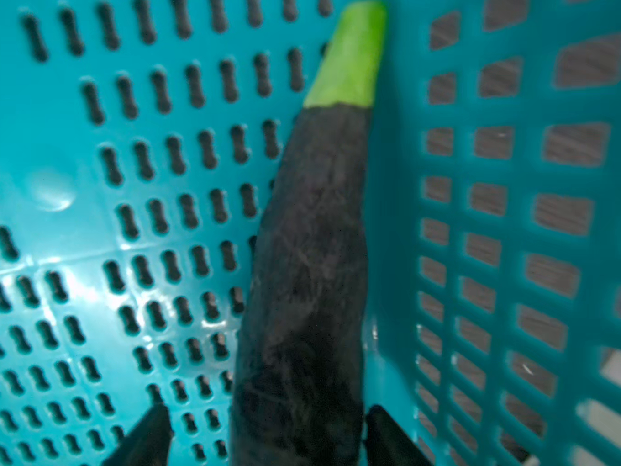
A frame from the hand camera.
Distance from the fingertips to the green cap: 0.095 m.
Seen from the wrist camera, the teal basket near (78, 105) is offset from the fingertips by 0.054 m to the left.
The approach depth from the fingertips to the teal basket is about 0.027 m.
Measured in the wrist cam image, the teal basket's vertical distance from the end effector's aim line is 0.082 m up.
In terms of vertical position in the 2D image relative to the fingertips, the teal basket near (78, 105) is further up.
